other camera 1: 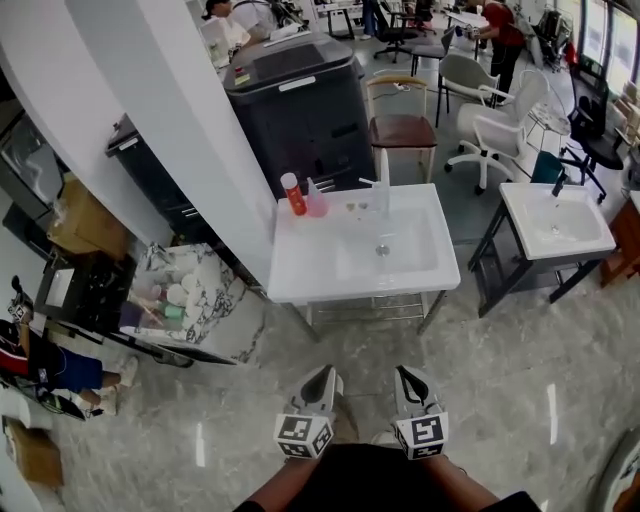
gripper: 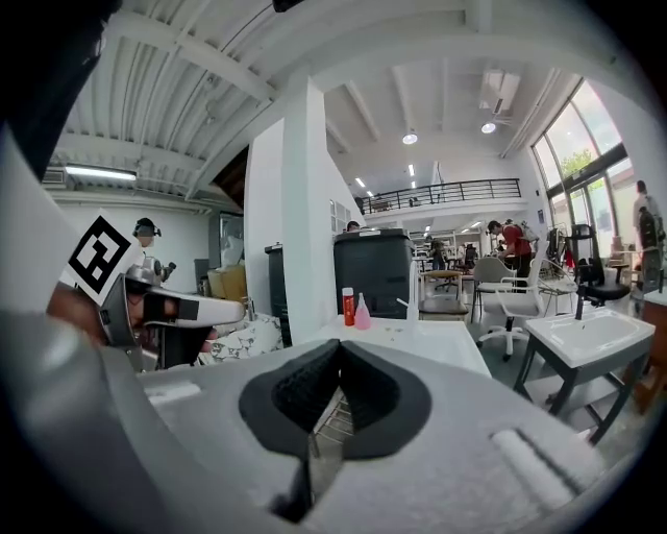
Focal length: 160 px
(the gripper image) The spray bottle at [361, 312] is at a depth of eighty-two centimetres.
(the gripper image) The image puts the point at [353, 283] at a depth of one hundred four centimetres.
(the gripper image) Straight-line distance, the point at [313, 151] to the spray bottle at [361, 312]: one hundred centimetres.
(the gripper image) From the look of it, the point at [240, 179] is two hundred twenty-eight centimetres from the camera.
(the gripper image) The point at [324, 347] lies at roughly nine centimetres from the camera.
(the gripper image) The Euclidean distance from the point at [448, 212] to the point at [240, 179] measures five hundred seventy-nine centimetres.
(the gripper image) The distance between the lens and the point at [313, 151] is eighty-five centimetres.
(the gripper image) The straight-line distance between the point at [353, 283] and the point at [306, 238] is forty-four centimetres.
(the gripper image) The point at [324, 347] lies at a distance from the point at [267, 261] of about one hundred sixty-nine centimetres.
